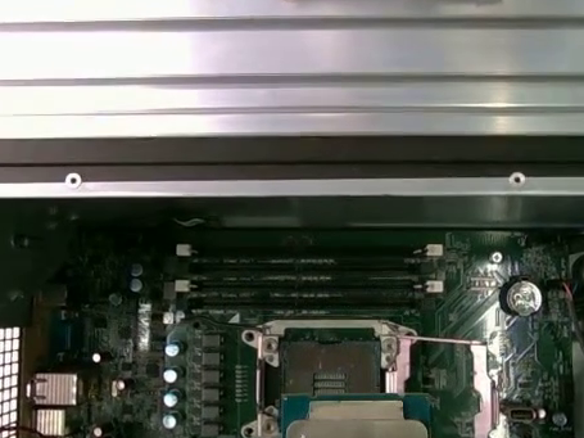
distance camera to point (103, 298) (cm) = 31
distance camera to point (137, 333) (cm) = 30
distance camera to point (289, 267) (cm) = 30
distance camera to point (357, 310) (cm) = 30
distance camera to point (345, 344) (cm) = 29
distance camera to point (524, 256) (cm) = 30
